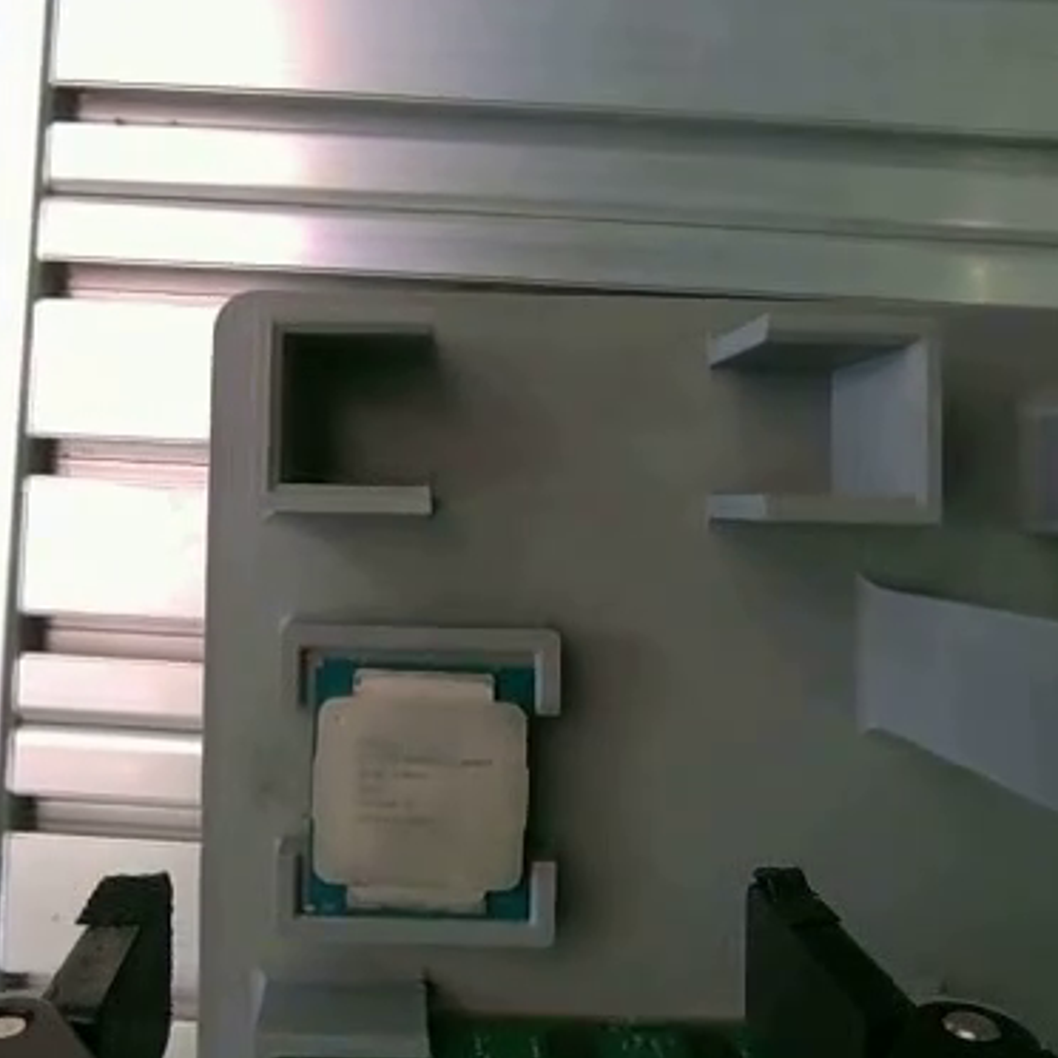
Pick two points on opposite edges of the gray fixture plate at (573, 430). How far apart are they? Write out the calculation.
True size ≈ 15.5 cm
Edges: (699, 1017), (704, 303)
Apparent size = √((704 - 699)² + (1017 - 303)²) = 714 px
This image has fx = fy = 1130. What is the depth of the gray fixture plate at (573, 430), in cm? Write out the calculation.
Depth = focal length · true size / apparent size = 1130 · 15.5 / 714 = 24.5 cm
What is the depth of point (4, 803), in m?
0.25
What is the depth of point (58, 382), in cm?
25.4
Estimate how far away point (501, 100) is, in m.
0.25
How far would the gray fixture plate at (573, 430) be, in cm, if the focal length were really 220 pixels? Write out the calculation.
Depth = focal length · true size / apparent size = 220 · 15.5 / 714 = 4.8 cm
